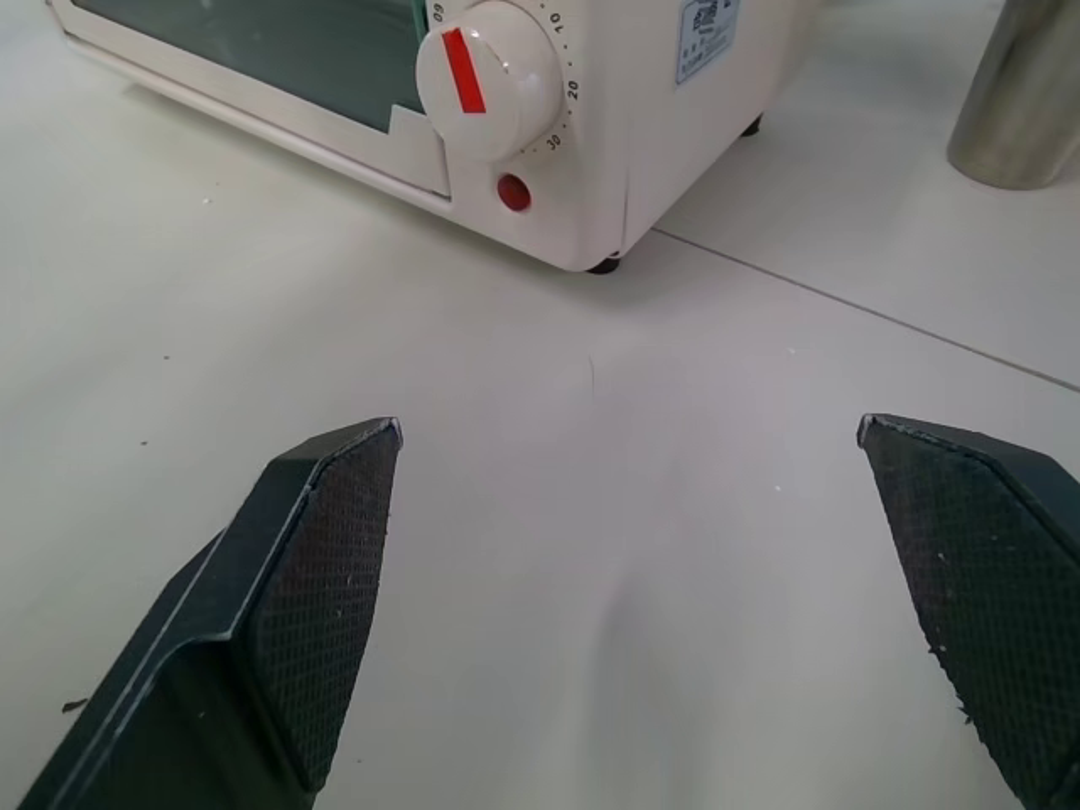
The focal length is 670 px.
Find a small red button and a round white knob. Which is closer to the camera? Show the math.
Small red button: pixel (515, 193), depth ≈ 20.9 cm
Round white knob: pixel (486, 80), depth ≈ 17.4 cm
Compare the depths: 17.4 < 20.9
Closer to the camera: round white knob
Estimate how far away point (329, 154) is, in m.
0.256
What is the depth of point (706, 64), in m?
0.214
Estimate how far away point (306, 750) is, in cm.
6.6
